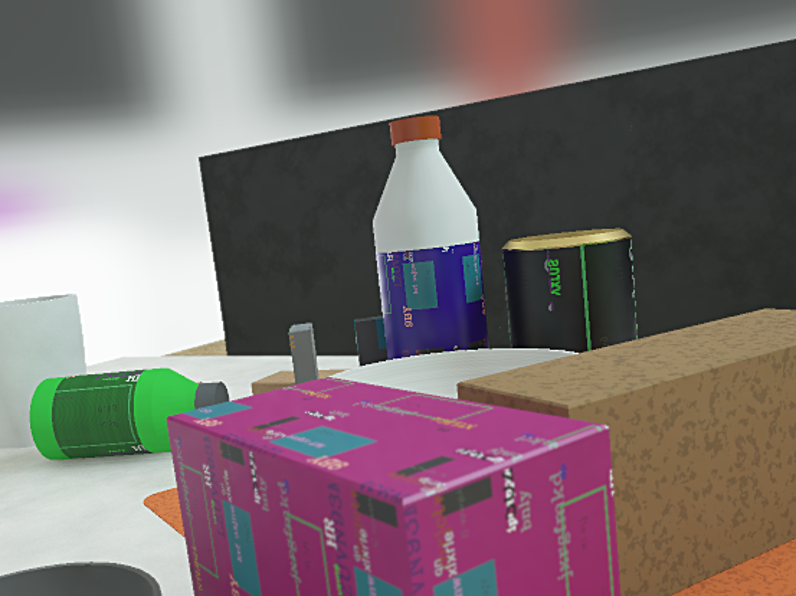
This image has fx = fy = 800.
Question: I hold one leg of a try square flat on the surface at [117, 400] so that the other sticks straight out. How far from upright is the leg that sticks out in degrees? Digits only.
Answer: 60

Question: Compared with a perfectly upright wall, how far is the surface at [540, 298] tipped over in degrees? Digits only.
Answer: 0

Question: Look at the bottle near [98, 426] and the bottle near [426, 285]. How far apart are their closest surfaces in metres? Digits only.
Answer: 0.108

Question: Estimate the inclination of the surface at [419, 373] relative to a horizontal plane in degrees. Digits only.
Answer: 85

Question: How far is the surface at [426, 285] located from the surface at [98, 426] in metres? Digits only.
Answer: 0.222

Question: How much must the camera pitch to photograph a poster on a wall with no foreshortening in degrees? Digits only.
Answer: 6

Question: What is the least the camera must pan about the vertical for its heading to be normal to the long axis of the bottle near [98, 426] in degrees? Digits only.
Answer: 6

